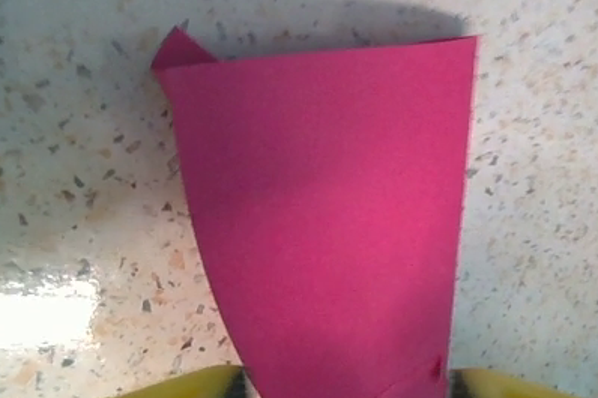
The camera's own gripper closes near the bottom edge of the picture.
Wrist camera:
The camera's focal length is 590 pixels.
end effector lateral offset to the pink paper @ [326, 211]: left by 0.6 cm
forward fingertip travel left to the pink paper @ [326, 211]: 5.6 cm
